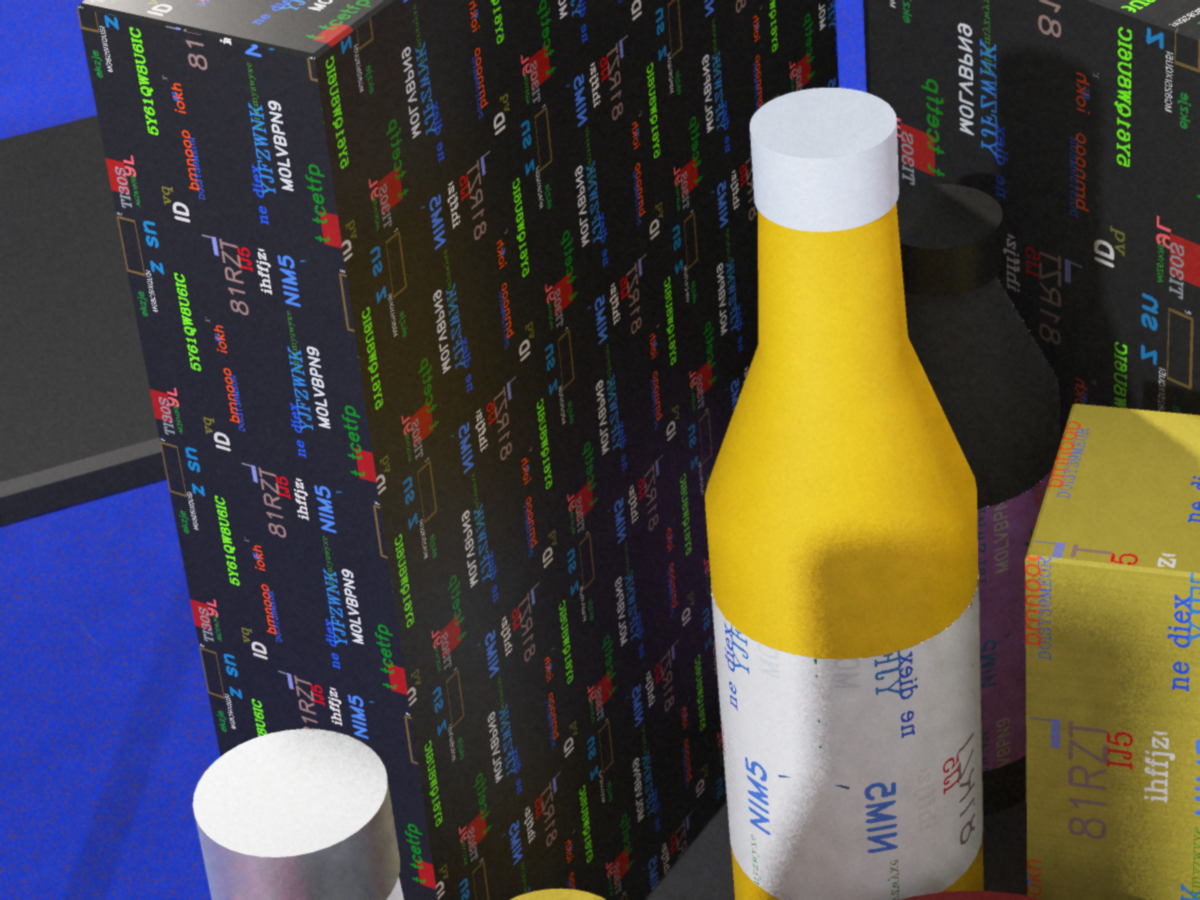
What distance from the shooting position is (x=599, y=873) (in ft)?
2.548

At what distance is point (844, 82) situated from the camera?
3.103 metres

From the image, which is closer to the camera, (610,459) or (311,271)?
(311,271)

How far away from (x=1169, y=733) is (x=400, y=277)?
0.676 feet

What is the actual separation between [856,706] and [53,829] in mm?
1650

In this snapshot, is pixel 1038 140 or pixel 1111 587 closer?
pixel 1111 587

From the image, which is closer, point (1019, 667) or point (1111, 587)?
point (1111, 587)

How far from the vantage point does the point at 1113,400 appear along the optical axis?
0.789m

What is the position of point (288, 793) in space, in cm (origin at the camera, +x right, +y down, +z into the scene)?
(-4.8, 5.3, 49.0)

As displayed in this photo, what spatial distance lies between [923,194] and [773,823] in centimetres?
15.4

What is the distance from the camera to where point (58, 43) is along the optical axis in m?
3.312

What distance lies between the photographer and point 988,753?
808mm

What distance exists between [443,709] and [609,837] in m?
0.101

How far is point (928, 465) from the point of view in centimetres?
68.2

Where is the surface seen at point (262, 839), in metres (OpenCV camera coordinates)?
(-0.051, 0.059, 0.482)

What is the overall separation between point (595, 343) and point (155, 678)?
1.742 meters

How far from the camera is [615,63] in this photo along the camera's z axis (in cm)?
68.9

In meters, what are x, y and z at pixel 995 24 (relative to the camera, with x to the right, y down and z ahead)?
(0.094, -0.102, 0.761)

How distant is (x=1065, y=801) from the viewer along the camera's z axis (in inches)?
28.65

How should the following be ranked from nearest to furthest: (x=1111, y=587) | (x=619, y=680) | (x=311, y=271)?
(x=311, y=271)
(x=1111, y=587)
(x=619, y=680)

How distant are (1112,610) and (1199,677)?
0.081 feet

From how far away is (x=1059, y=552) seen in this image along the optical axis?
69.2 centimetres

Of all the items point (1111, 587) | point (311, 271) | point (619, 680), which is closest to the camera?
point (311, 271)
